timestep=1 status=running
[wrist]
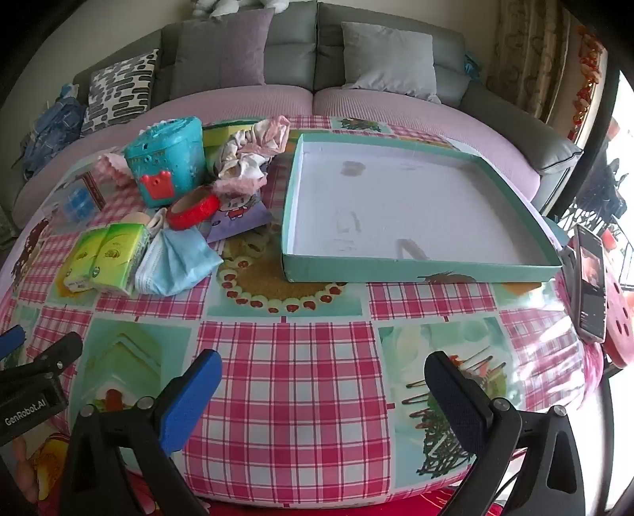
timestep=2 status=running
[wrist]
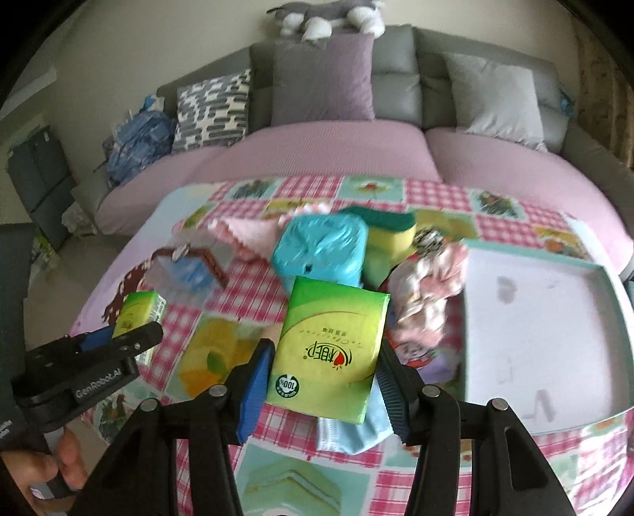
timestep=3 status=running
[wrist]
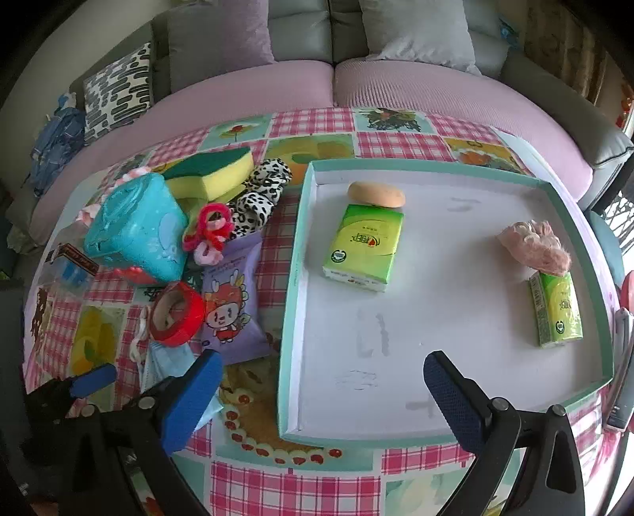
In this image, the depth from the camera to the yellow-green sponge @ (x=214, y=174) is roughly 7 inches.
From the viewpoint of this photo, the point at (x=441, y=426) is 5 inches away.
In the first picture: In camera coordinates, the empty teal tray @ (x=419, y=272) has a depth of 7 inches.
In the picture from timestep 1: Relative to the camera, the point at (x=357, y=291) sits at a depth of 7 inches.
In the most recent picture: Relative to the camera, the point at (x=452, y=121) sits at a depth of 11 inches.
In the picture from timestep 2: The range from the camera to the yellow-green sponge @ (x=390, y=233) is 10 inches.
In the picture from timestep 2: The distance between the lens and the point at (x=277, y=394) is 4 inches.
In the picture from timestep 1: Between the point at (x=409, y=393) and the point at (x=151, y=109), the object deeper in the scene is the point at (x=151, y=109).
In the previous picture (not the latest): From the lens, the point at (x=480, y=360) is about 8 inches away.
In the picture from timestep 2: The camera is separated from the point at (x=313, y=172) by 20 inches.
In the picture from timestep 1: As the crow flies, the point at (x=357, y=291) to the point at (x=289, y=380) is 3 inches.
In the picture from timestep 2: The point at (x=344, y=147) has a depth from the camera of 22 inches.
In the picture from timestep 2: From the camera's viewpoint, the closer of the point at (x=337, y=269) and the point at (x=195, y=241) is the point at (x=337, y=269).
